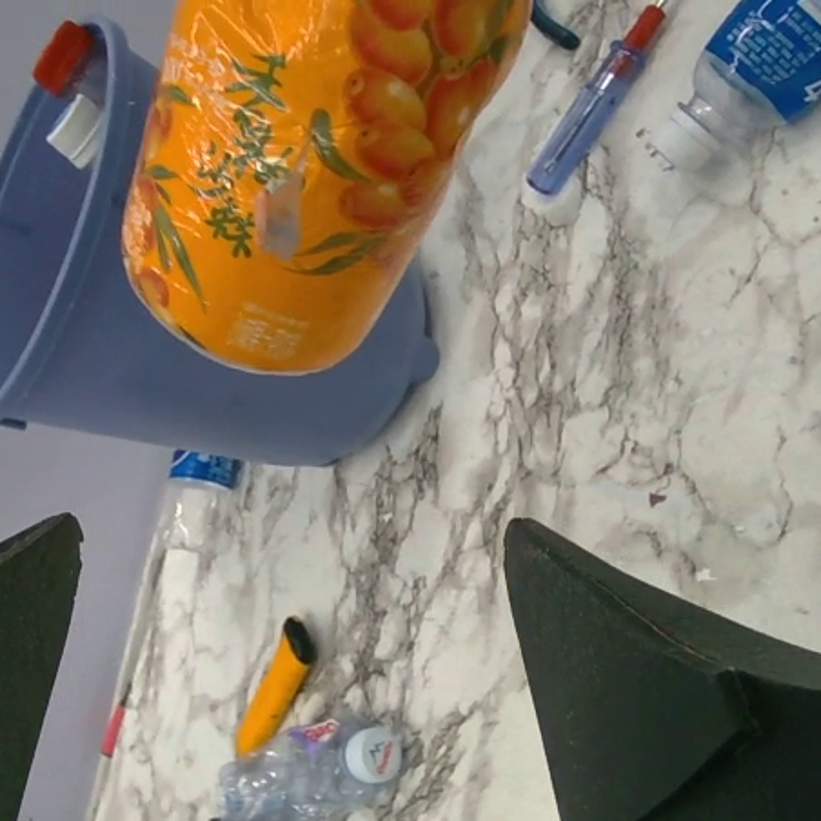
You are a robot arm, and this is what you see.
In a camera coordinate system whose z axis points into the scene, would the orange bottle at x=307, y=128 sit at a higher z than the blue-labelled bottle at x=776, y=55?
no
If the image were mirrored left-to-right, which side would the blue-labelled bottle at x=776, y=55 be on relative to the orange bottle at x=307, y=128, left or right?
left
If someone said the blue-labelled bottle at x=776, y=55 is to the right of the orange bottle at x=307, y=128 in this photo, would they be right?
yes
